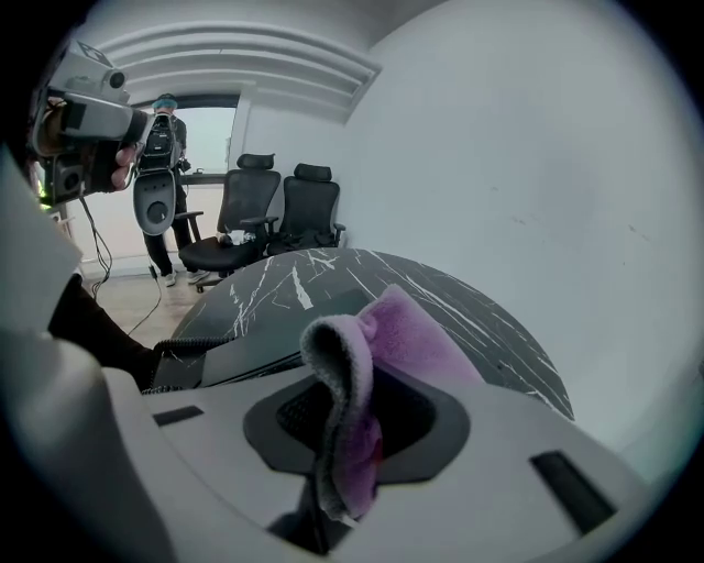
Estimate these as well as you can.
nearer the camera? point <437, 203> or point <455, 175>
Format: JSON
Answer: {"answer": "point <455, 175>"}
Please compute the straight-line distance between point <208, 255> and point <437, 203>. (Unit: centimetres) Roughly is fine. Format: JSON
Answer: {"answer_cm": 128}
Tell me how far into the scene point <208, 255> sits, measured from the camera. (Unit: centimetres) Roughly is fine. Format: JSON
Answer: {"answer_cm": 80}
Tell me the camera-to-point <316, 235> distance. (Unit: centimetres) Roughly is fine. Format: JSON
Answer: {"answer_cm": 136}
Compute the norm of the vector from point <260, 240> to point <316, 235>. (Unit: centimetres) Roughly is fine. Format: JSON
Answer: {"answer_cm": 47}
